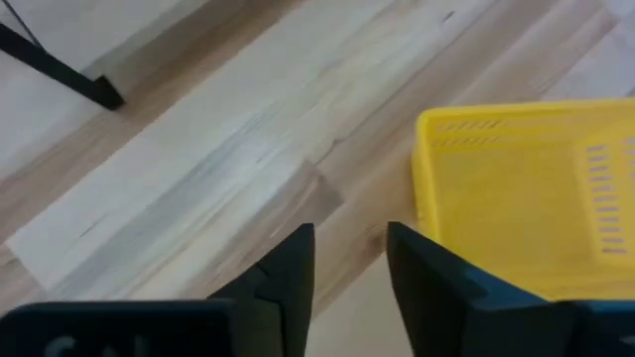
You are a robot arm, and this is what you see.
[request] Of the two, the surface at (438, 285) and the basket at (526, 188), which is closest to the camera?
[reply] The surface at (438, 285).
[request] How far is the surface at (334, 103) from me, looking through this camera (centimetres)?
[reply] 23.3 centimetres.
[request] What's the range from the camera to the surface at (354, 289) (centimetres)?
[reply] 21.8 centimetres.
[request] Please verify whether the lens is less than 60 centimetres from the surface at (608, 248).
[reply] Yes.
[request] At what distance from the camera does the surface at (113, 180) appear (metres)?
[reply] 0.218 metres.
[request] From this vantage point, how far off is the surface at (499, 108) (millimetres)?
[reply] 184 millimetres.
